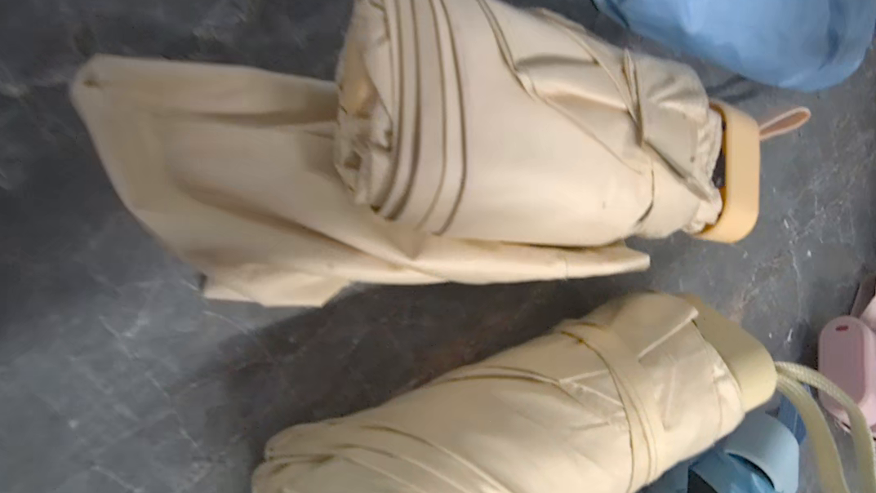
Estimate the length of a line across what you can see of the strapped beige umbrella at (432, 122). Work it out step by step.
Real size ≈ 17.0 cm
Opposite edges: (101, 157), (704, 94)
Size in pixels = √((704 − 101)² + (157 − 94)²) = 606 px
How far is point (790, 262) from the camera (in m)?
0.308
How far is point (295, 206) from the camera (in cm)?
14.1
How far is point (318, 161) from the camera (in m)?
0.147
